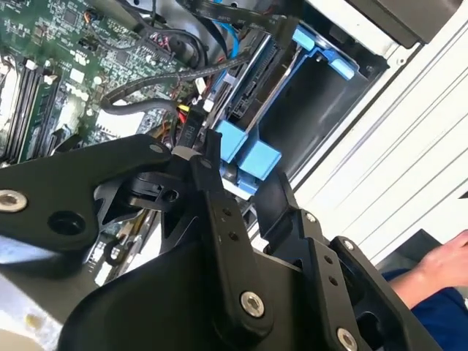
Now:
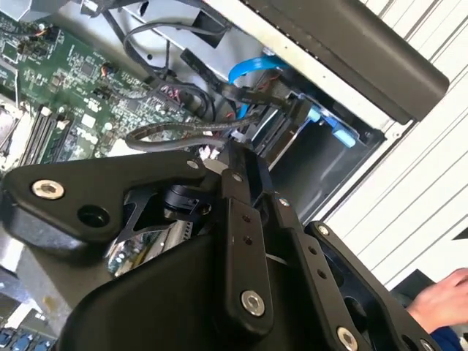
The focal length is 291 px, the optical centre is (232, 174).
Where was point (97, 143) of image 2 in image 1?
[88, 100]
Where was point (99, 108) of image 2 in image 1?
[86, 61]
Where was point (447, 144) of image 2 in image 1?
[461, 92]
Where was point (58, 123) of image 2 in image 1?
[45, 77]
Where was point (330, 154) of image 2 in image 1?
[329, 96]
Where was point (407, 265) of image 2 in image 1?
[411, 225]
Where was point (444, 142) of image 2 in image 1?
[457, 89]
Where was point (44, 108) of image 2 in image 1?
[28, 61]
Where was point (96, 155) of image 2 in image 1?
[88, 112]
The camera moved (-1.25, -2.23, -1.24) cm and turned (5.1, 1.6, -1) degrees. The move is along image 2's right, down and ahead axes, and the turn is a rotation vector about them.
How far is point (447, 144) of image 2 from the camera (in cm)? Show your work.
In image 1: (461, 92)
Lens distortion: small
With the camera's turn undone = (461, 92) rotated by (-5.1, -1.6, 1) degrees = (445, 124)
Shift in y = 124 - 144 = -20 px
Pixels from centre = 124 - 174 = -50 px
Depth = (focal length * move down - pixels from centre * move ahead) / shift = (291 * (-2.23) - (-50) * (-1.24)) / (-20) = (-648.93 - 62) / (-20) = -710.93 / (-20) = 35.5 cm
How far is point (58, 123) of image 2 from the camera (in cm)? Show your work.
In image 1: (45, 77)
Lens distortion: small
With the camera's turn undone = (45, 77) rotated by (-5.1, -1.6, 1) degrees = (40, 100)
Shift in y = 100 - 123 = -23 px
Pixels from centre = 100 - 174 = -74 px
Depth = (focal length * move down - pixels from centre * move ahead) / shift = (291 * (-2.23) - (-74) * (-1.24)) / (-23) = (-648.93 - 91.76) / (-23) = -740.69 / (-23) = 32.2 cm
